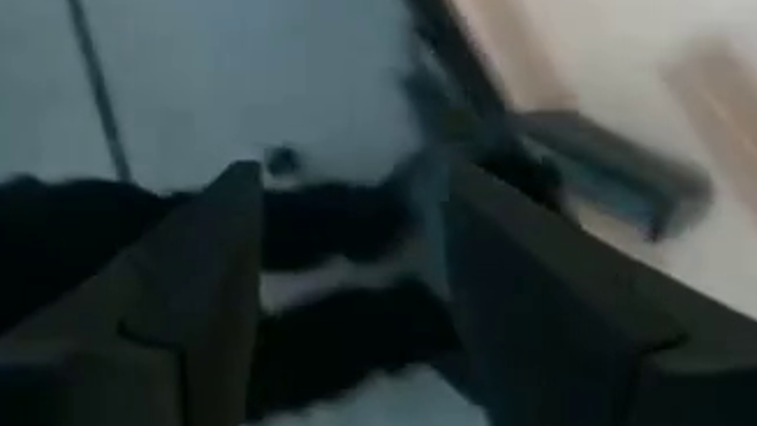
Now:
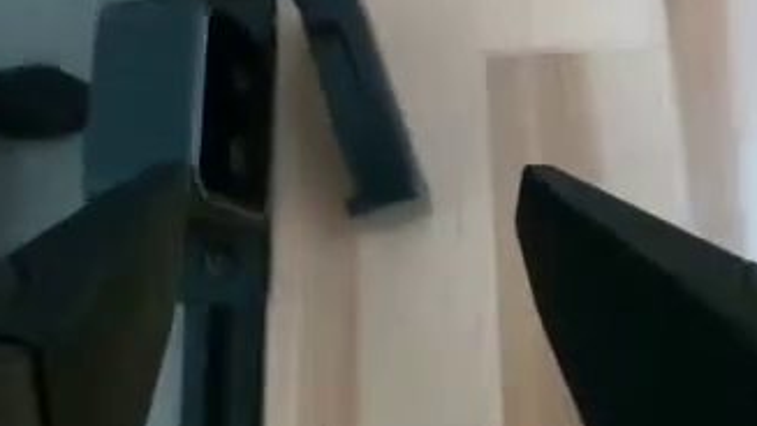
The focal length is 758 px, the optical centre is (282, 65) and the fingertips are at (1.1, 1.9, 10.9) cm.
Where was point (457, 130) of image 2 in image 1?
[675, 134]
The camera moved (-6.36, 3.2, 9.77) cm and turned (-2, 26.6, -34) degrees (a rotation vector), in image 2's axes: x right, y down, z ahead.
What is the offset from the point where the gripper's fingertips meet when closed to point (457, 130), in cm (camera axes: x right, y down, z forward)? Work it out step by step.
In image 1: (675, 134)
Lens distortion: small
Corrected for the turn = (675, 134) rotated by (2, -26.6, 34) degrees = (225, 193)
Shift in x = 225 − 457 = -232 px
Pixels from centre = 225 − 282 = -57 px
Depth = (focal length × move right − pixels from centre × move ahead) / shift = (758 × (-6.36) − (-57) × 9.77) / (-232) = (-4820.88 − (-556.89)) / (-232) = -4263.99 / (-232) = 18.4 cm
Right of the camera = (x − centre x) × depth / focal length = (457 − 282) × 18.4 / 758 = 4.2 cm
Down from the camera = (y − centre y) × depth / focal length = (130 − 65) × 18.4 / 758 = 1.6 cm
Offset = (right, down, depth) − fingertips = (4.2, 1.6, 18.4) − (1.1, 1.9, 10.9) = (3.1, -0.3, 7.5) cm
Between the fingers? no
